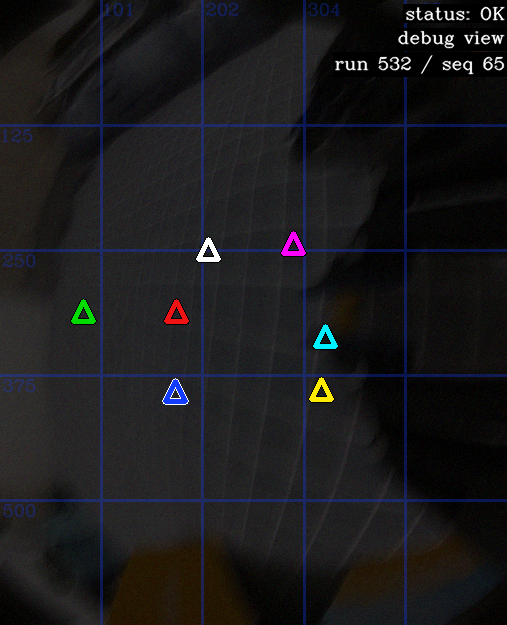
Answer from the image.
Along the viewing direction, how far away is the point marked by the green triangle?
496 mm
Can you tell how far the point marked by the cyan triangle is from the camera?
99 mm
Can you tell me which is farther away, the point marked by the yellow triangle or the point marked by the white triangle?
The point marked by the white triangle
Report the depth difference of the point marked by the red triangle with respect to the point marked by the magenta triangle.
84 mm
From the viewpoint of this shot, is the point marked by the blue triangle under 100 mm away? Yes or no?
No
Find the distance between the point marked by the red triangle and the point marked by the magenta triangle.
158 mm
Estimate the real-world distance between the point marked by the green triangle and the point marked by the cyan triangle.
612 mm
